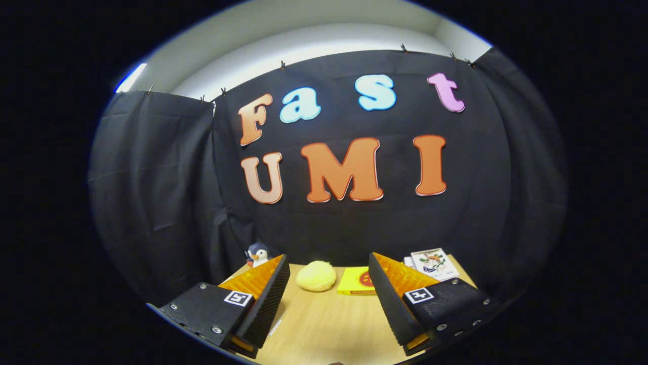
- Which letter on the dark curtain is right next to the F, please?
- The light blue letter a
- How far away does the small blue-and-white penguin toy seen at (x=256, y=254) sit from the point where this was shot? Answer in cm. Format: JSON
- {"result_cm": 66.8}
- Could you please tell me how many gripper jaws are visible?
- Two
- how much behind the spot at pixel (x=404, y=235) is the spot at pixel (x=292, y=247)
Answer in cm. Format: JSON
- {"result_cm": 22.9}
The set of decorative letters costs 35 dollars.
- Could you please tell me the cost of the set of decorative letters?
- 35 dollars
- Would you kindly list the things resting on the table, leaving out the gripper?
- Penguin toy, round pale yellow object, flat yellow item with red, white item with a picture
